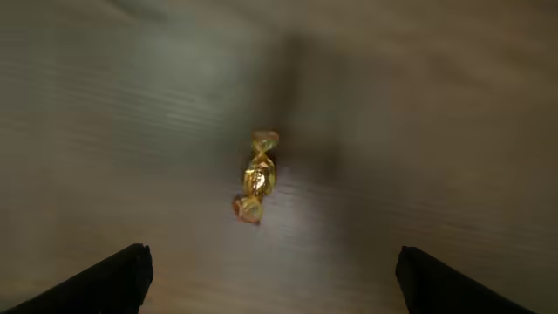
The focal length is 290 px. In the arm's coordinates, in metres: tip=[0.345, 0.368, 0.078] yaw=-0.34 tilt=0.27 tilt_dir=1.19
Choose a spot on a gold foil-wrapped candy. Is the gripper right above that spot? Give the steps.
Gold foil-wrapped candy: at (254, 177)
Going straight down, the gripper lands at: (278, 181)
Offset right in the image: about -0.014 m
Offset up in the image: about 0.004 m
Image right, in the arm's axes = (cos(yaw), sin(yaw)) = (cos(-0.34), sin(-0.34)) = (0.943, -0.333)
Image up, in the arm's axes = (-sin(yaw), cos(yaw)) = (0.333, 0.943)
Move = offset right * image right + offset up * image up = -0.014 * (0.943, -0.333) + 0.004 * (0.333, 0.943) = (-0.012, 0.008) m
Target = tip + move = (0.345, 0.368) + (-0.012, 0.008) = (0.333, 0.376) m
Distance to move = sqrt((-0.012)^2 + 0.008^2) = 0.014 m
Lined up (within 0.02 m)? 0.014 < 0.02, so yes
